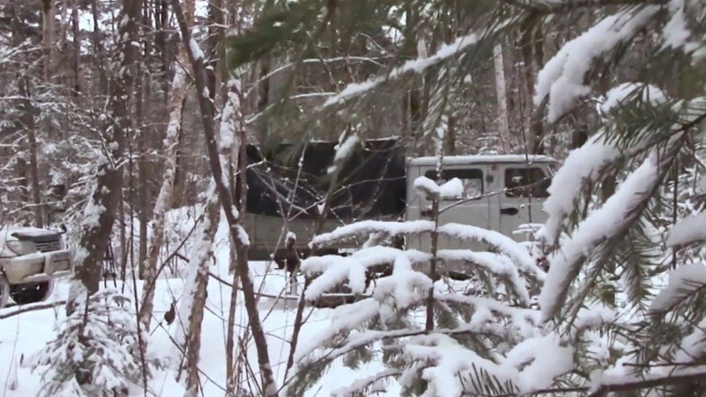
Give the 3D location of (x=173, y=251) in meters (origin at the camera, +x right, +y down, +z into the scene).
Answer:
(-1.02, 0.30, 4.46)

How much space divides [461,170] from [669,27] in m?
8.90

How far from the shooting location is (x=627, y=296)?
1.45 m

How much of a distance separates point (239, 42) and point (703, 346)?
869 mm

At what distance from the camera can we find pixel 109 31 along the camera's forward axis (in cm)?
1187

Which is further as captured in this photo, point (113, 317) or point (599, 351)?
point (113, 317)

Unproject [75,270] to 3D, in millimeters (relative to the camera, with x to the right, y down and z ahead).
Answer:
(-2176, 565, 6220)

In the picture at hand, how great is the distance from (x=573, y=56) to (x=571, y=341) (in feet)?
2.41

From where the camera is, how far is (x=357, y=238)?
339 centimetres

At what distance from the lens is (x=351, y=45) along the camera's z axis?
1.09 metres

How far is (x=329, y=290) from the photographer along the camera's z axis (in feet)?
10.3

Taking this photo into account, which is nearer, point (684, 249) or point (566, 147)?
point (684, 249)

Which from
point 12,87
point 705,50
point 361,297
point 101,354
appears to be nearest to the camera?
point 705,50

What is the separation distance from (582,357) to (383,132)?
2.65 feet

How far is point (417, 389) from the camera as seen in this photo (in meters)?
2.49

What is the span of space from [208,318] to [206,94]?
524 cm

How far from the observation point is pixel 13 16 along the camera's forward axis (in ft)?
59.8

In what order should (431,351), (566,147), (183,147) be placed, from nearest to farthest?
(566,147) → (431,351) → (183,147)

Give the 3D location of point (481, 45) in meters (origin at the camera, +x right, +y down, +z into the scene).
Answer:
(0.18, -0.21, 1.05)

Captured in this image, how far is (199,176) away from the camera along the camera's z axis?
9.42 m

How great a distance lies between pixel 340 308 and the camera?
295 cm

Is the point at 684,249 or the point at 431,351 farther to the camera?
the point at 431,351

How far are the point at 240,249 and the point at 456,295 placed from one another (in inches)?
34.1
